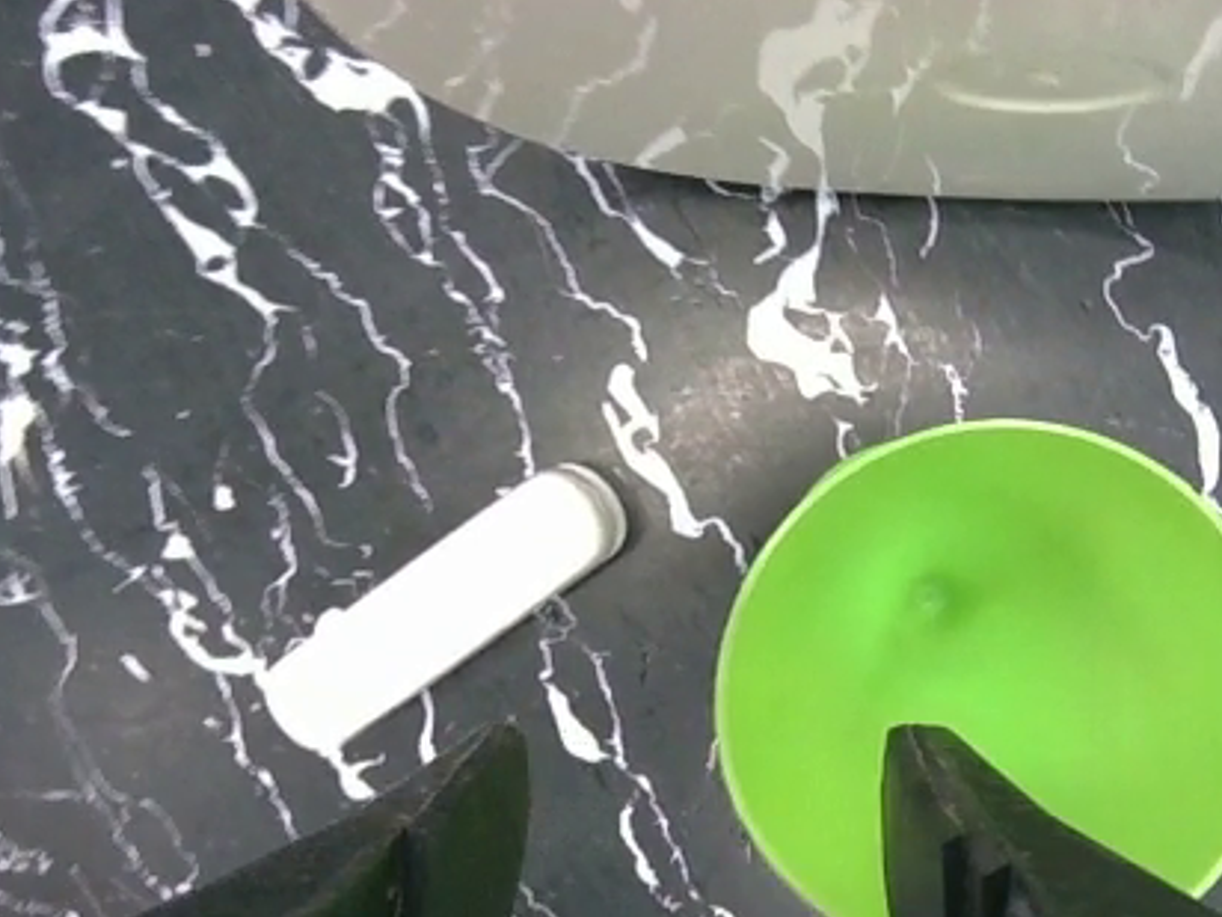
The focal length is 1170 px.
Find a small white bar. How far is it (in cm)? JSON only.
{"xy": [372, 654], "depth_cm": 30.3}
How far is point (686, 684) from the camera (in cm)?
34.1
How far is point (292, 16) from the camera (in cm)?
31.4
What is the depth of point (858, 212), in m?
0.316
